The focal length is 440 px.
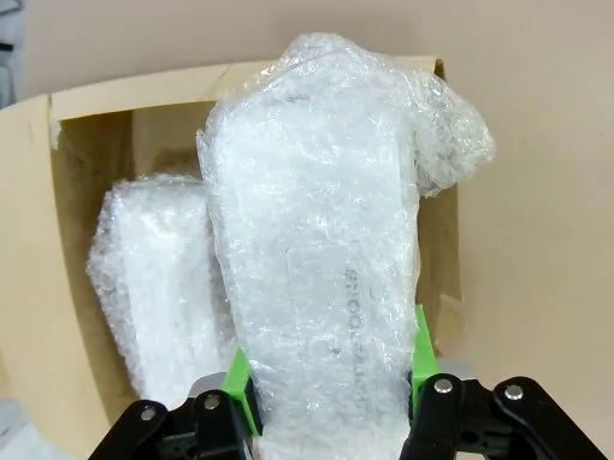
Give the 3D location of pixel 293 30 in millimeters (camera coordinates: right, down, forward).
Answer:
(-9, -118, 242)

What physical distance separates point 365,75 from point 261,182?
1.45 inches

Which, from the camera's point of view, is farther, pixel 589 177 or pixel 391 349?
pixel 589 177

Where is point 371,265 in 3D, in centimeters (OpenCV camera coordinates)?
(1.6, 0.9, 10.7)

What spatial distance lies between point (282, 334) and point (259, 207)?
35mm

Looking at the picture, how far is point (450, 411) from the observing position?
9.3 centimetres

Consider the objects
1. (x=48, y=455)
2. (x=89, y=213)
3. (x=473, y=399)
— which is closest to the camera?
(x=473, y=399)

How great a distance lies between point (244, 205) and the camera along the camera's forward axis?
10.7cm

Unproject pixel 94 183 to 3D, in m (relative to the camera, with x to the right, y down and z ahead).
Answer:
(-0.117, -0.025, 0.220)

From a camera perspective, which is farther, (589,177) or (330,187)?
(589,177)

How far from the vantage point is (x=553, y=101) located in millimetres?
232

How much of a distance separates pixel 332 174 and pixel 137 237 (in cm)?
12.5

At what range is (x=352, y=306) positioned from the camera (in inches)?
4.36

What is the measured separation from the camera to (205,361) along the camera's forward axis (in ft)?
0.690

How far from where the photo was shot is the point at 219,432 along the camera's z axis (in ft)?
0.303

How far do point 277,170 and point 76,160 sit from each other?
0.500 ft

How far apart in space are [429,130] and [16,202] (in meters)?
0.213

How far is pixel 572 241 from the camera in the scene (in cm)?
25.2

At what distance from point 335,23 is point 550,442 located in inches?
9.29

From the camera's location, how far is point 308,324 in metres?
0.113

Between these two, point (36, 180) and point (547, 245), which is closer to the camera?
point (36, 180)

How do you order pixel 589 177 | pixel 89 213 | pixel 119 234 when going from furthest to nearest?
pixel 589 177 > pixel 89 213 > pixel 119 234

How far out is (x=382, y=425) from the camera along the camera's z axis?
125 millimetres
